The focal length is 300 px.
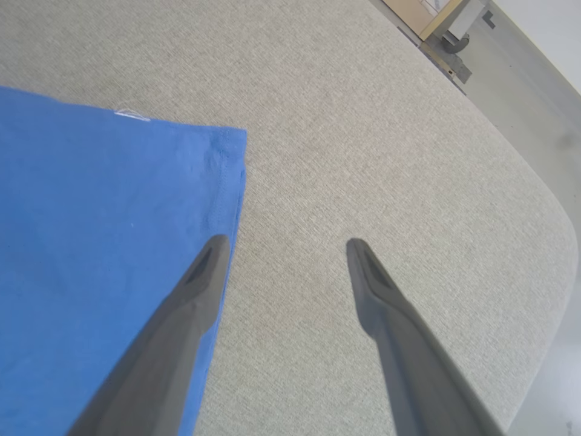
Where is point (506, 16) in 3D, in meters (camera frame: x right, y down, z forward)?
(0.569, -0.530, 0.783)

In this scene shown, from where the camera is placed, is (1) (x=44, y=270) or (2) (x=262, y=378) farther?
(2) (x=262, y=378)

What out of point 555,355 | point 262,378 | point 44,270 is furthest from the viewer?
point 555,355

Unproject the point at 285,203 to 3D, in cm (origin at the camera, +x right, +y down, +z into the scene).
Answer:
(-0.4, -1.2, 24.4)

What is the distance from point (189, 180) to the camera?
224 millimetres

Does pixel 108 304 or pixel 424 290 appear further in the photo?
pixel 424 290

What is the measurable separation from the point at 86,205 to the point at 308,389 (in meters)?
0.218

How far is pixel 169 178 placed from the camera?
8.72 inches

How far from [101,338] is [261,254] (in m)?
0.125

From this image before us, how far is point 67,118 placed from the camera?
0.209 metres

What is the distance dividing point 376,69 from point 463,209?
6.30 inches

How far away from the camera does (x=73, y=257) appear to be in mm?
200

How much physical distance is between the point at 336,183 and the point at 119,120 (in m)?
0.178

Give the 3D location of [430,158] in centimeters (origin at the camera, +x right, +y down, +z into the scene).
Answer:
(13.5, -5.7, 29.4)

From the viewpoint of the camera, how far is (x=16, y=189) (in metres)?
0.195

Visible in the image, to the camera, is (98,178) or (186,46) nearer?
(98,178)

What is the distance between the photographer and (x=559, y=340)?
0.769m

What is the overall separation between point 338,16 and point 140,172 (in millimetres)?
240

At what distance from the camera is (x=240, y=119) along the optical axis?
0.243 metres

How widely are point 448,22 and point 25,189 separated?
0.901 metres

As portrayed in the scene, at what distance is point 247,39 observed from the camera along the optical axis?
0.255 metres

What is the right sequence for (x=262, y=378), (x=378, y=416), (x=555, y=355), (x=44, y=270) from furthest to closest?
(x=555, y=355) > (x=378, y=416) > (x=262, y=378) > (x=44, y=270)

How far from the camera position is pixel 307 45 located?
273 mm
